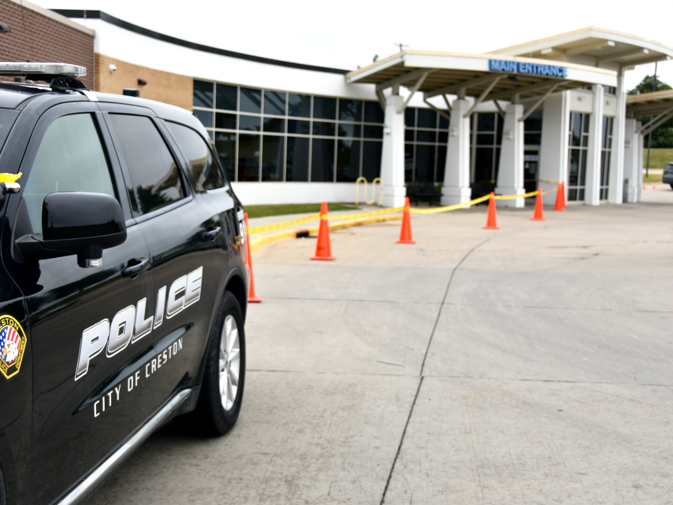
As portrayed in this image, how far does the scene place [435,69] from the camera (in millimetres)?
23877

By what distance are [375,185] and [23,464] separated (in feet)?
90.0

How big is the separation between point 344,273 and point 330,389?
581 centimetres

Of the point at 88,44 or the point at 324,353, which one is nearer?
the point at 324,353

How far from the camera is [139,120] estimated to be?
374cm

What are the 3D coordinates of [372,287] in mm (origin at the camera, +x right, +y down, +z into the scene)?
(510, 497, 9922)

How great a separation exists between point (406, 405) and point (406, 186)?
2423cm

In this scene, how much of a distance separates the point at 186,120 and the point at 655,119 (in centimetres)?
3773

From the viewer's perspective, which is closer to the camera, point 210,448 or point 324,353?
point 210,448

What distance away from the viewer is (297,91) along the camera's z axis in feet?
88.5

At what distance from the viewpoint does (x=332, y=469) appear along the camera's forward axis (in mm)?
3865

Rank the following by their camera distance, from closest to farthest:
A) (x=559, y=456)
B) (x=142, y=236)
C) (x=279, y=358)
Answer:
(x=142, y=236)
(x=559, y=456)
(x=279, y=358)

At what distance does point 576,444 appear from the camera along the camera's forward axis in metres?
4.29

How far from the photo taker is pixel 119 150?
10.8 feet

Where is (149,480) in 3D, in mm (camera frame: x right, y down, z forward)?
(-996, 1210, 3677)

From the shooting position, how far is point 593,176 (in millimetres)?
31321

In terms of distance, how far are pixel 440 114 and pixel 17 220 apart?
29912 millimetres

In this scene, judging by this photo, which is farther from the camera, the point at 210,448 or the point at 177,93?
the point at 177,93

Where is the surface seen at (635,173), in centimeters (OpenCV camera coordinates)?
(1576, -417, 3648)

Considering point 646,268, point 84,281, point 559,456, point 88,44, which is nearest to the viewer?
point 84,281

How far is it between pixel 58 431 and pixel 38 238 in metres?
0.67

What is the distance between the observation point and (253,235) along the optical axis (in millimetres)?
15413

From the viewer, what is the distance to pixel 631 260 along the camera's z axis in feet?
41.6
